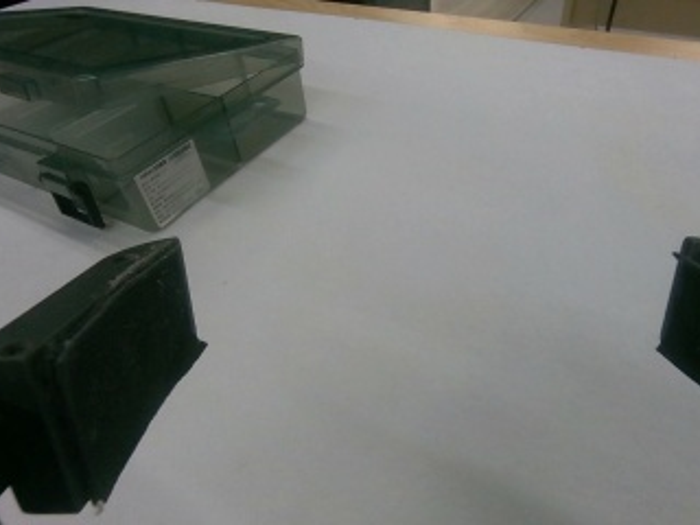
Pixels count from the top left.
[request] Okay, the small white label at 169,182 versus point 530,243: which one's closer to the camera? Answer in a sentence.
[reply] In this photo, of the small white label at 169,182 and point 530,243, the one closer to the camera is point 530,243.
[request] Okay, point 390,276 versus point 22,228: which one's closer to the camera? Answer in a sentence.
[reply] The nearer to the camera, of point 390,276 and point 22,228, is point 390,276.
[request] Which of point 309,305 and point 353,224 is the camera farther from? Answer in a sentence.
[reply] In this photo, of point 309,305 and point 353,224, the more distant one is point 353,224.
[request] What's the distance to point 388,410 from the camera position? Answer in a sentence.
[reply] As far as I can tell, point 388,410 is 6 inches from the camera.
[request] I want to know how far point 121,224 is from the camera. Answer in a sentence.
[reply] Point 121,224 lies at roughly 10 inches from the camera.
